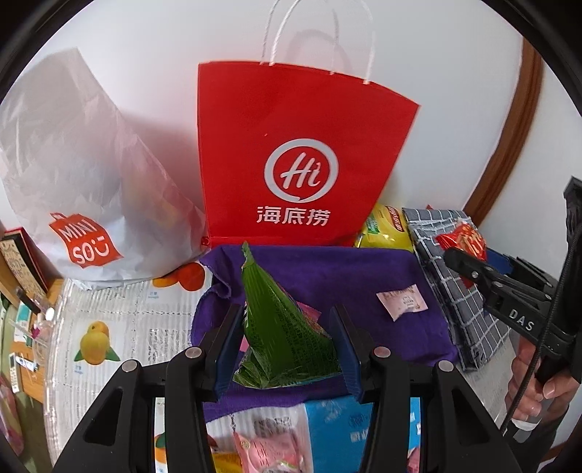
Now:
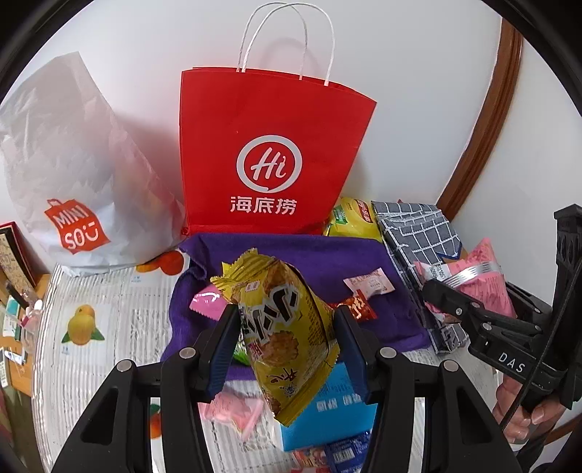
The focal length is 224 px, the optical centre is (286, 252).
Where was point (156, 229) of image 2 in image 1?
[174, 242]
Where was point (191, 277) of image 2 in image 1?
[214, 296]
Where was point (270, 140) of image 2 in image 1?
[303, 145]
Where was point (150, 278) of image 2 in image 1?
[169, 294]
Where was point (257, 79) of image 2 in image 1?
[288, 74]
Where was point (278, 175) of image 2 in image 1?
[311, 183]
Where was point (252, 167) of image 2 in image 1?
[282, 174]
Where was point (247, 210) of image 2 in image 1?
[276, 221]
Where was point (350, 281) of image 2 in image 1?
[383, 296]
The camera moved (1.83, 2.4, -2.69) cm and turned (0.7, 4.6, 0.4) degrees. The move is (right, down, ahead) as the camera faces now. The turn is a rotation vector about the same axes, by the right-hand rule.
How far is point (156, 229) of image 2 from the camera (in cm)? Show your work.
Match in image 1: (174, 242)
Lens distortion: too large to triangulate
Estimated depth ≈ 28.1 cm
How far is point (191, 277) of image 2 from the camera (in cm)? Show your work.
Match in image 1: (214, 296)
Lens distortion: too large to triangulate
Estimated depth ≈ 26.9 cm
